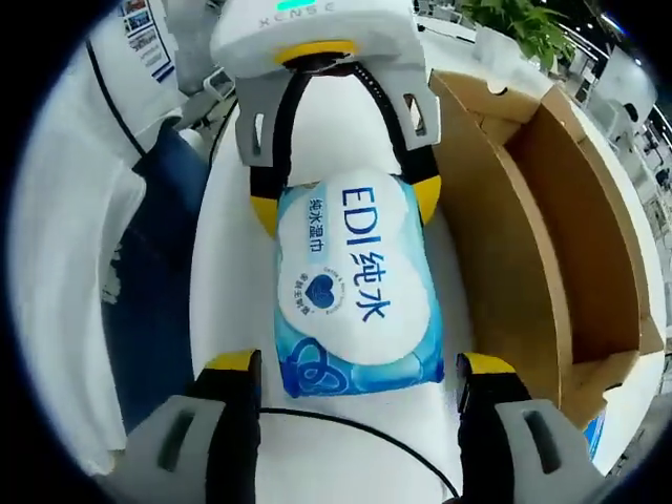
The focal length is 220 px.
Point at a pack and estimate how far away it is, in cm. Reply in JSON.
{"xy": [357, 285], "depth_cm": 10.4}
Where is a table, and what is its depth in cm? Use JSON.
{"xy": [242, 294], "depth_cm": 16.9}
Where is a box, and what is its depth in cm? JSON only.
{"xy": [525, 242], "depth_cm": 8.4}
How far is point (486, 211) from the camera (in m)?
0.119
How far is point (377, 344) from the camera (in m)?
0.093
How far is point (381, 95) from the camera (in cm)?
10.1
